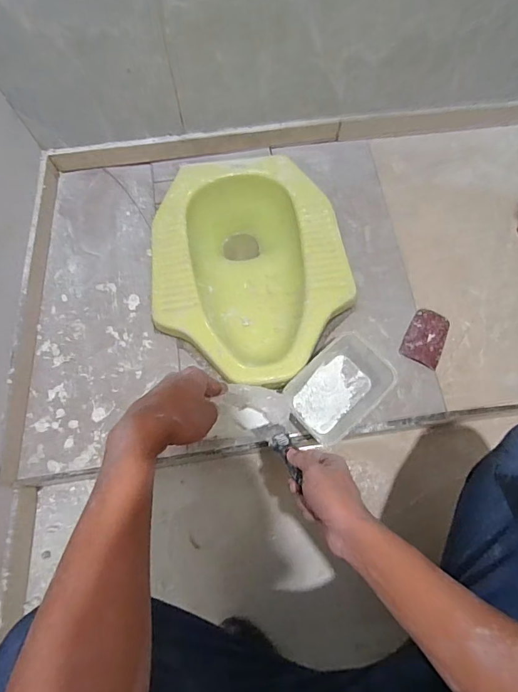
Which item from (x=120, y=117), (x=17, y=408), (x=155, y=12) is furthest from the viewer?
(x=120, y=117)

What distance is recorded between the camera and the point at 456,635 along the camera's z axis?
0.362m

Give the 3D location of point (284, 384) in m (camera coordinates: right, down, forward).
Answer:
(0.041, 0.062, 0.684)

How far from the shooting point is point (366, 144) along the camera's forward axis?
0.869 m

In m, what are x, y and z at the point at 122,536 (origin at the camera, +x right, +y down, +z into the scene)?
(-0.101, 0.140, 0.311)

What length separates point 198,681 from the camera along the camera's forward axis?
36.0cm

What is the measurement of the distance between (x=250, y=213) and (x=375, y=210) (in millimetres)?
251

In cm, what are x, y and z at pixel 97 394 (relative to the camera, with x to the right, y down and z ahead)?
(-28.3, 8.5, 72.4)

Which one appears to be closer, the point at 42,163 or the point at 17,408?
the point at 17,408

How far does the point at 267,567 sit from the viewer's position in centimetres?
72.8

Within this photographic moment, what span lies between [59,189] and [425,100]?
0.769 m

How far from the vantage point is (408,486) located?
0.755 m

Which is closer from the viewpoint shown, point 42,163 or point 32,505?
point 32,505

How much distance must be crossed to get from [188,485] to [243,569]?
0.168m

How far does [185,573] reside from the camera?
0.726 m

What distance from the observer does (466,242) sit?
0.821 meters

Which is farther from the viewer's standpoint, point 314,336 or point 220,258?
point 220,258

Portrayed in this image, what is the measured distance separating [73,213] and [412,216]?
26.99 inches

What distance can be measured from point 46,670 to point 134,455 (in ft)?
0.450

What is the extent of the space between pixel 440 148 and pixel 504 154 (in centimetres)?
13.3

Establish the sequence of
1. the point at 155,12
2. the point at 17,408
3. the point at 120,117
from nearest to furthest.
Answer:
the point at 155,12 < the point at 17,408 < the point at 120,117

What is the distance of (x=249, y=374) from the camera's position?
68.4 cm

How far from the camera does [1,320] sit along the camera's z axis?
0.668 meters
